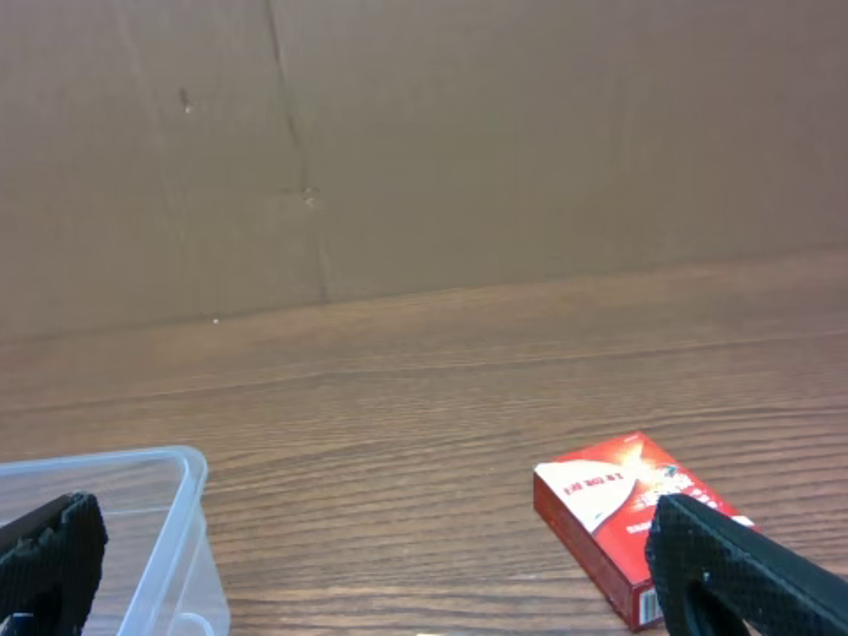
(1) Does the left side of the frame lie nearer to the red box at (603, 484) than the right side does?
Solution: no
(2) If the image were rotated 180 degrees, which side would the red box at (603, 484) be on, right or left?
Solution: left
